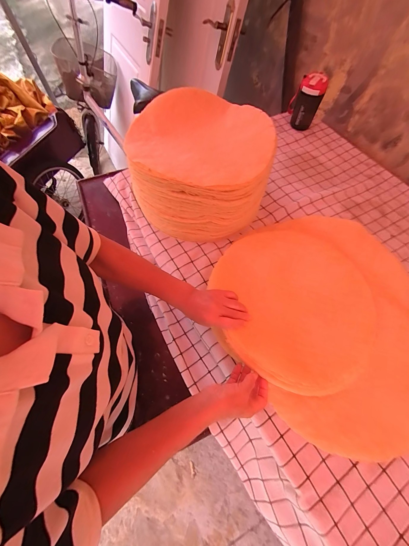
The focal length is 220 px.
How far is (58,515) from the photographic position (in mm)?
201

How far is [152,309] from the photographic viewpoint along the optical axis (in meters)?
0.55

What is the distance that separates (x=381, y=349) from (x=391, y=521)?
27.3cm

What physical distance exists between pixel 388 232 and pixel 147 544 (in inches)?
57.31

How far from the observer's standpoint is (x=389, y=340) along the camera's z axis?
464mm

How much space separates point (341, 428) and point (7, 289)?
0.54 meters

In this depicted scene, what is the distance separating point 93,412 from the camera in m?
0.24

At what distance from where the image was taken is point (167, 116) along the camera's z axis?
55.9 cm

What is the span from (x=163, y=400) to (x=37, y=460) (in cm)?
32.1

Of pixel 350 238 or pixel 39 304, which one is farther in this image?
pixel 350 238

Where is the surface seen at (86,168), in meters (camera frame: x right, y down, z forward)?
(-0.982, -0.869, 1.809)

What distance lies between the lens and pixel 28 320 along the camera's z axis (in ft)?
0.57

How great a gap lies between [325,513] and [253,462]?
0.14 metres

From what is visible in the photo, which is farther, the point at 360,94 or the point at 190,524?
the point at 190,524

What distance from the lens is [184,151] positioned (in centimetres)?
51.8

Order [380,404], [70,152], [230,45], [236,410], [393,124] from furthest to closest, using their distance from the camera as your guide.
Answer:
[70,152] > [230,45] > [393,124] > [380,404] > [236,410]

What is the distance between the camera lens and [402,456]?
39.2 centimetres

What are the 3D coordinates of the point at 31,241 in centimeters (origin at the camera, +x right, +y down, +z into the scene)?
(-17.4, -3.1, 21.8)

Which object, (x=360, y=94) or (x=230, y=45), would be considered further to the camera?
(x=230, y=45)

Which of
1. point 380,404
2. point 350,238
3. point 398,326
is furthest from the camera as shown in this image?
point 350,238

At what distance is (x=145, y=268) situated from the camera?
42.8 centimetres

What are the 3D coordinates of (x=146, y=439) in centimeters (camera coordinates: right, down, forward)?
(-8.3, 23.9, 31.2)

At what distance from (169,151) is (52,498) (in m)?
0.58
